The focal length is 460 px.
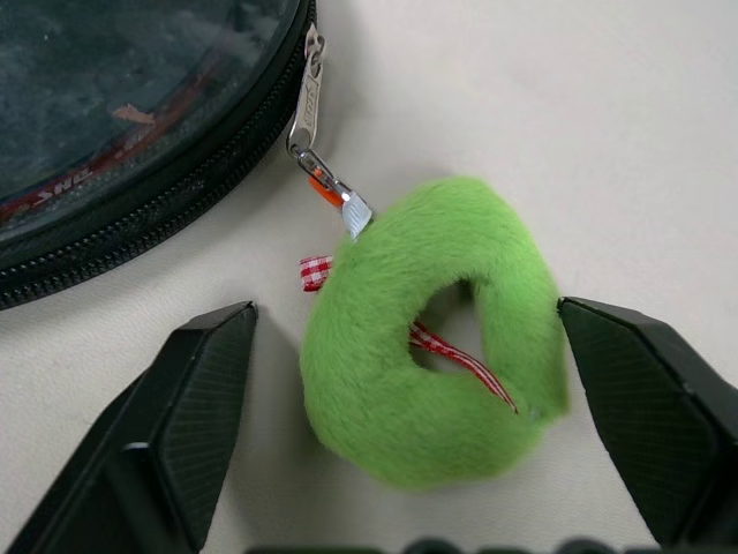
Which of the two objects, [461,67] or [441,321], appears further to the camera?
[461,67]

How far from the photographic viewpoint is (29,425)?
0.289ft

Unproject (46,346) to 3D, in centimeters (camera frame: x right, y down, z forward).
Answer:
(-6.5, 1.4, 9.2)

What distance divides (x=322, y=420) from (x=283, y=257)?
40mm

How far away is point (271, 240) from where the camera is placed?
0.109 meters

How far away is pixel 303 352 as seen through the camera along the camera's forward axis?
0.094 m

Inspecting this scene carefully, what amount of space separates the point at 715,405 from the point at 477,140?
0.094 meters

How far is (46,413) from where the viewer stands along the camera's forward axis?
0.293 ft

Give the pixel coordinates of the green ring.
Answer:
(432, 346)

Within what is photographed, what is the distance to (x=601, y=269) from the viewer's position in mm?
123

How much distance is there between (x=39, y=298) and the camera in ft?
0.307

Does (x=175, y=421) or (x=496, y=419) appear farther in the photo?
(x=496, y=419)

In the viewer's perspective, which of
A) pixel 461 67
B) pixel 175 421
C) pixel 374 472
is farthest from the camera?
pixel 461 67

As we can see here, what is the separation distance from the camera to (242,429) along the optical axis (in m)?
0.092

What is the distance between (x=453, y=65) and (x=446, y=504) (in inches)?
4.93

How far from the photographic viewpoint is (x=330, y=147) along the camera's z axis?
0.119m

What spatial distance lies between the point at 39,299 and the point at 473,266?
0.091 meters

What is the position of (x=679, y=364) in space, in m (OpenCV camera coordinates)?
(0.048, 0.013, 0.069)
